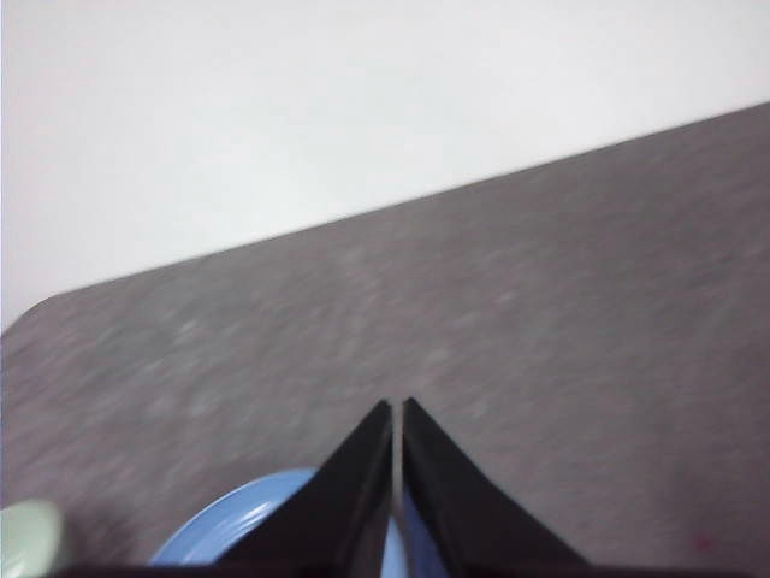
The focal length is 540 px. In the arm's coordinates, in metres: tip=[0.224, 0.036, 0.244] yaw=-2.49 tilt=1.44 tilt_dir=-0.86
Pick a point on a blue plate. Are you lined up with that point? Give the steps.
Blue plate: pixel (229, 518)
Spot straight below the gripper: below the image
Error right in the image ≈ -0.209 m
Error up in the image ≈ 0.169 m
Image right, in the arm's axes = (cos(yaw), sin(yaw)) = (cos(-2.49), sin(-2.49)) = (-0.795, -0.606)
Image up, in the arm's axes = (-sin(yaw), cos(yaw)) = (0.606, -0.795)
Move = error right · image right + error up · image up = -0.209 · (-0.795, -0.606) + 0.169 · (0.606, -0.795) = (0.269, -0.008) m
Target = tip + move = (0.224, 0.036) + (0.269, -0.008) = (0.493, 0.028) m
Length of the move = √(0.269² + (-0.008)²) = 0.269 m
Lined up (within 0.02 m)? 0.269 ≥ 0.02, so no
